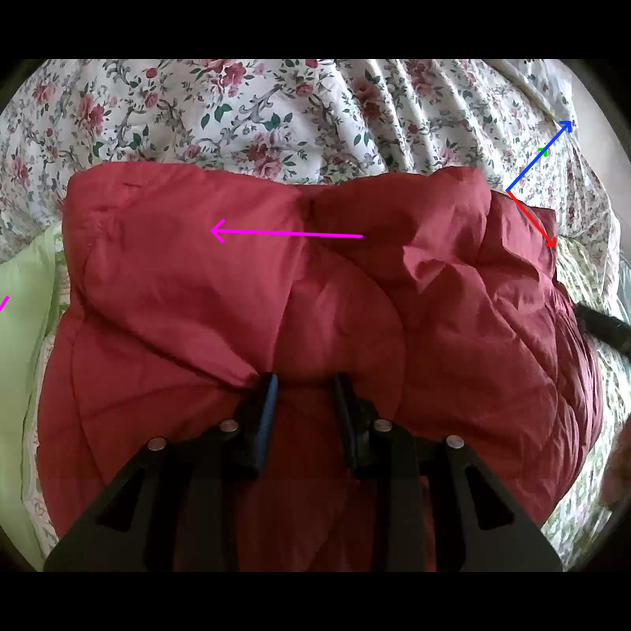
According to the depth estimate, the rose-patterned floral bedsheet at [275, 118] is 16.6 centimeters from the camera.
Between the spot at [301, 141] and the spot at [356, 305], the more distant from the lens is the spot at [301, 141].
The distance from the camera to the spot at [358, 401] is 9.0 centimeters.
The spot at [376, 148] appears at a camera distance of 20.8 centimeters.
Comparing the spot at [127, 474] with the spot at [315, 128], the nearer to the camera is the spot at [127, 474].
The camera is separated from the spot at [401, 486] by 4.8 centimeters.
